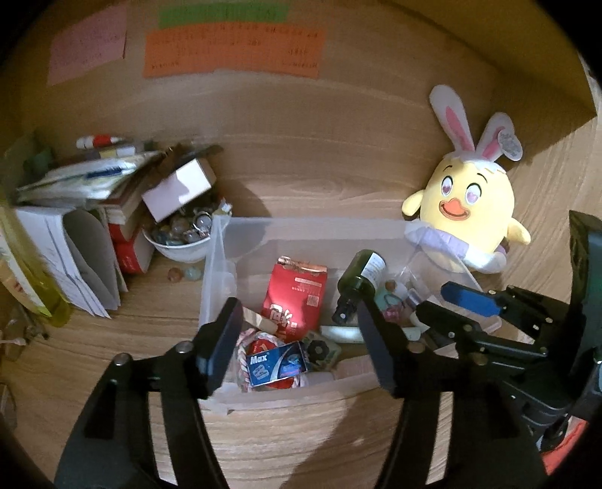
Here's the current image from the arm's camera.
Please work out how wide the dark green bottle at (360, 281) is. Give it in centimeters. Around 4.0 centimeters, I'd say.
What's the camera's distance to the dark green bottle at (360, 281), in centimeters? About 22.2 centimeters.
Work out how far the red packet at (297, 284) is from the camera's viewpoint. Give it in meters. 0.224 meters, roughly.
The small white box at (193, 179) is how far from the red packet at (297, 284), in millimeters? That's roughly 148 millimeters.
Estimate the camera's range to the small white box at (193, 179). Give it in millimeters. About 206 millimeters from the camera.
